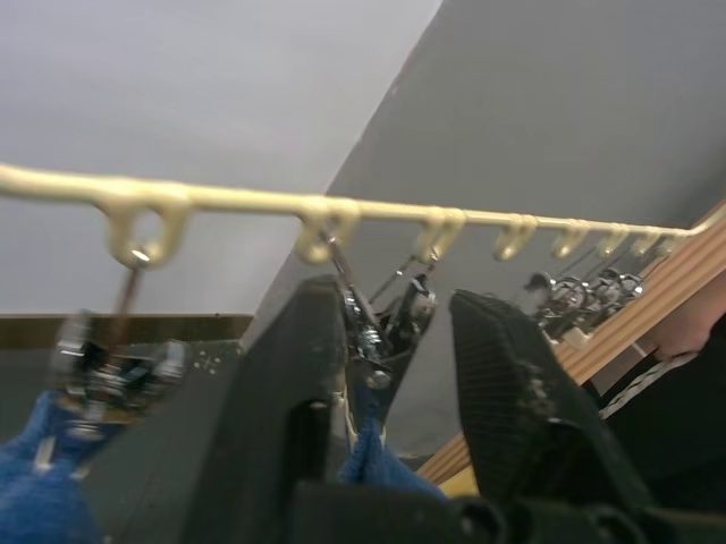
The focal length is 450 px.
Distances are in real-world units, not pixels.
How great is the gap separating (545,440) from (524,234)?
12.7 cm

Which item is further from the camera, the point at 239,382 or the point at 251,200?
the point at 251,200

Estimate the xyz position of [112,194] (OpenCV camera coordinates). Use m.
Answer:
(-0.051, -0.016, 0.090)

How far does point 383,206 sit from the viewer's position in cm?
11.7

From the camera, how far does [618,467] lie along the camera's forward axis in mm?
61

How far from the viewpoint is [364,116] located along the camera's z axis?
2.878 feet

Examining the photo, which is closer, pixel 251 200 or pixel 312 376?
pixel 312 376

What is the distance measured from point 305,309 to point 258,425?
26 mm

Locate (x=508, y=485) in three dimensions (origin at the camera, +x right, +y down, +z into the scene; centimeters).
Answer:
(2.3, 3.4, 6.9)

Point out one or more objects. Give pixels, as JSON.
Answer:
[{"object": "clip", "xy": [369, 337]}]

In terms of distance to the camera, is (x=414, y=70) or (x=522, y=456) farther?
(x=414, y=70)

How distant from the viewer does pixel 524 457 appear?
0.067 meters

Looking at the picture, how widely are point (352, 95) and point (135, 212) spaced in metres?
0.805

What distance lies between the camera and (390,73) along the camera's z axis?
84.4 cm

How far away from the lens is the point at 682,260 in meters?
0.462

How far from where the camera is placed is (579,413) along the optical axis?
0.066 meters

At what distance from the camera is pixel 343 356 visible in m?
0.072

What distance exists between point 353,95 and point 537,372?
839 mm
